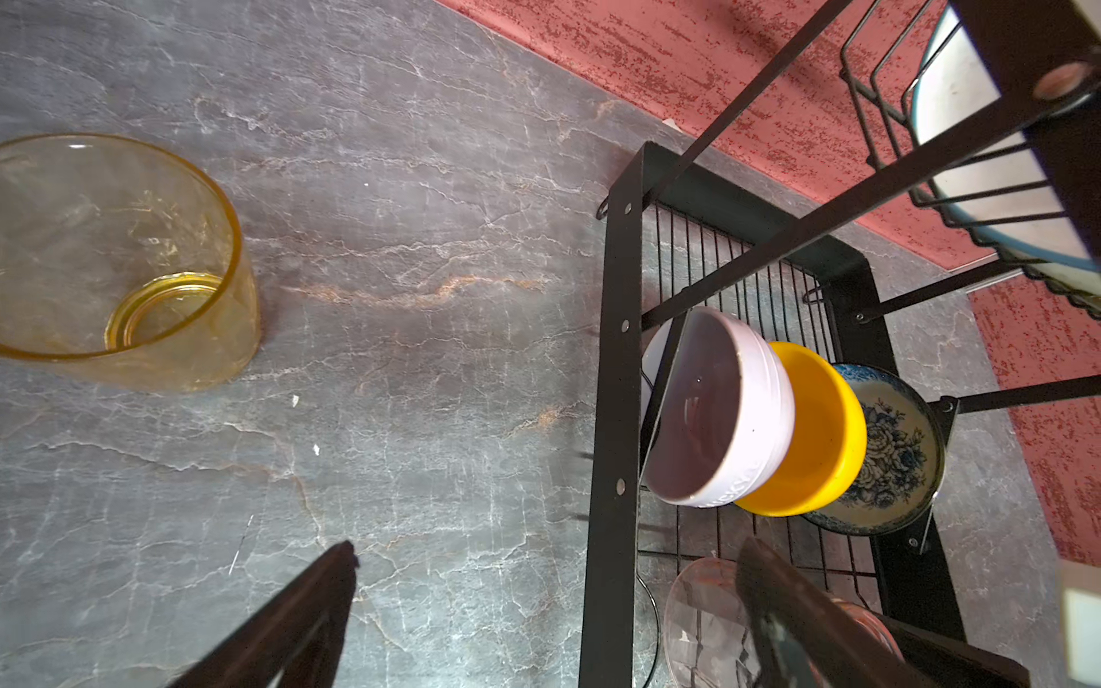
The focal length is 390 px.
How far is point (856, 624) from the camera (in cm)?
6.7
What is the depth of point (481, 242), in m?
0.302
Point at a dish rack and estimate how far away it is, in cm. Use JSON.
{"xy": [754, 261], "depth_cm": 17.3}
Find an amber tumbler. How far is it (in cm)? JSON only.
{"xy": [128, 288], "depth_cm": 20.3}
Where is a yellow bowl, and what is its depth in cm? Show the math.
Position in the image: (812, 479)
Edge pixels: (792, 514), (826, 361)
Apparent span = sqrt((826 - 792)**2 + (514 - 361)**2) = 157 px
True span ~ 8.9 cm
Depth = focal length * true span / apparent span = 390 * 8.9 / 157 = 22.1 cm
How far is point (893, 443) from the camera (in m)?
0.293
